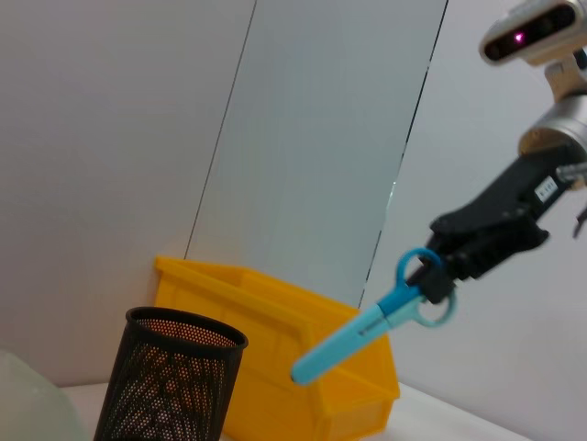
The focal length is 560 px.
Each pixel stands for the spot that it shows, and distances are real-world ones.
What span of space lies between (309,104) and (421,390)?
450mm

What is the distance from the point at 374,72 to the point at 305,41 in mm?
161

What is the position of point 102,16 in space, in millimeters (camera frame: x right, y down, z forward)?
(-141, -157, 430)

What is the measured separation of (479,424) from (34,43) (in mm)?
666

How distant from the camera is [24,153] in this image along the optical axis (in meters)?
0.408

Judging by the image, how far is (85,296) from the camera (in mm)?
479

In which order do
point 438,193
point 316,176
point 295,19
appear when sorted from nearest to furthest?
1. point 295,19
2. point 316,176
3. point 438,193

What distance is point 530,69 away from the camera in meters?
0.792

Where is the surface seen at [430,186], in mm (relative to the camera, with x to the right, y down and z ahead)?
(218, -55, 852)

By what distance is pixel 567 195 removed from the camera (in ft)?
2.468

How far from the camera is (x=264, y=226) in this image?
0.651 m

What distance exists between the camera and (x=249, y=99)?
57.8 centimetres

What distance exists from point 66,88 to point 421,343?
2.023 ft

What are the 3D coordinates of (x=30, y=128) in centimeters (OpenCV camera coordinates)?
(-18.5, -6.8, 40.7)

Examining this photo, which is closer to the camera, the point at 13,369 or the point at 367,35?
the point at 13,369

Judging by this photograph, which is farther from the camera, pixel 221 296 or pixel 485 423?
pixel 485 423

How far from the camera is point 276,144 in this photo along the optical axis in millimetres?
630

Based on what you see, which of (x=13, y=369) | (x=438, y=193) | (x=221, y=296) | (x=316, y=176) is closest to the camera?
(x=13, y=369)

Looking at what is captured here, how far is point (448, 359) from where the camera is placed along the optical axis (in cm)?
81.0

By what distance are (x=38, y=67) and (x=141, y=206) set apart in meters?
0.147

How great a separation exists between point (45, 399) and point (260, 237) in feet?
1.156

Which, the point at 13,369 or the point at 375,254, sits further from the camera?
the point at 375,254

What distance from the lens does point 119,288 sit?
1.662 feet
